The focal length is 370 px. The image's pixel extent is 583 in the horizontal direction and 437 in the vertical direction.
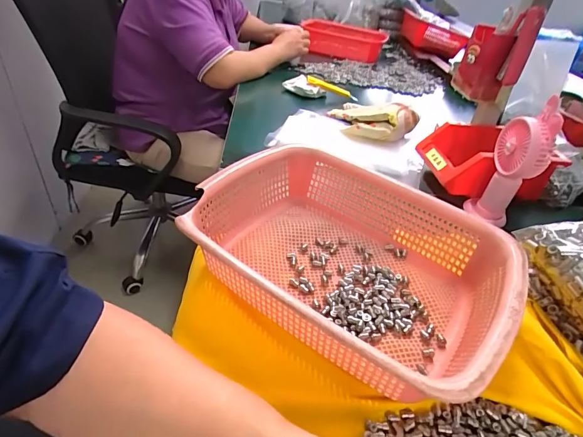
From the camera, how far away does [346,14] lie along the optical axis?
1.416 meters

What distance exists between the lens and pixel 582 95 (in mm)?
816

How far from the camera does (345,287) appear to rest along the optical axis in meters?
0.384

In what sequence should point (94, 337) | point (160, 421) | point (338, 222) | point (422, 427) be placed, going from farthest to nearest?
point (338, 222) > point (422, 427) > point (94, 337) > point (160, 421)

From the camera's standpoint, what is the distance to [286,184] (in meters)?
0.474

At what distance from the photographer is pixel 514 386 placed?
31.9 centimetres

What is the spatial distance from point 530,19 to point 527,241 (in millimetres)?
342

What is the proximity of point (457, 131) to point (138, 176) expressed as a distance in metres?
0.850

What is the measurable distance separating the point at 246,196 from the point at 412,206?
0.613 ft

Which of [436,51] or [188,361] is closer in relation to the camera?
[188,361]

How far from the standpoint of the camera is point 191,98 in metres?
1.043

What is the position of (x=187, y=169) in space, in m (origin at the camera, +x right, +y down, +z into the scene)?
(-0.287, -0.135, 1.031)

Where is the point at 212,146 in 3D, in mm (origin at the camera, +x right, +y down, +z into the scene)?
(-218, -199, 1024)

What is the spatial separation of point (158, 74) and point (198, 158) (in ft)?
0.768

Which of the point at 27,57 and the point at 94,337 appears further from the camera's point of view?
the point at 27,57

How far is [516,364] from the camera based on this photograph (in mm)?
337

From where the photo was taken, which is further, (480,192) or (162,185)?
(162,185)

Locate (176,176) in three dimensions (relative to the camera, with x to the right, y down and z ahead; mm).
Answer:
(-327, -119, 1058)

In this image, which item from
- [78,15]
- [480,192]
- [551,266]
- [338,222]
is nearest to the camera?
[551,266]

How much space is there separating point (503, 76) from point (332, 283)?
422 mm

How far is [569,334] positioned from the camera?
362mm

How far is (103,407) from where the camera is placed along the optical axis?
9.05 inches

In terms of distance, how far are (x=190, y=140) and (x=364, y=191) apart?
2.294ft
